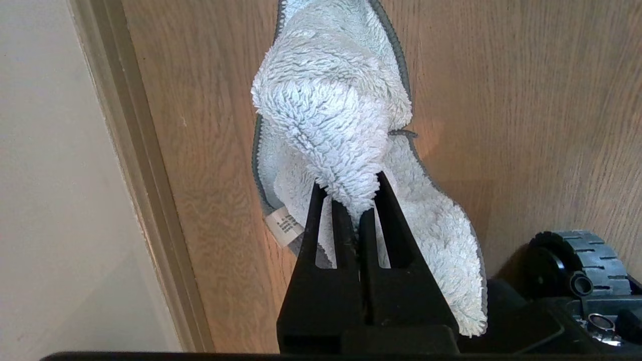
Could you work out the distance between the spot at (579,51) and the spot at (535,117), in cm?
Just about 9.2 centimetres.
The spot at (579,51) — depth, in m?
Roughly 0.415 metres from the viewpoint.
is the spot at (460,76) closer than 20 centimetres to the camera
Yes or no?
no
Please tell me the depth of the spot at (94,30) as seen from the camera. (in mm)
I'd say 374 millimetres.
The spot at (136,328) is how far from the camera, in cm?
Somewhere near 45.8 centimetres.
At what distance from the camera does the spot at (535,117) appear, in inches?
Roughly 17.8 inches.
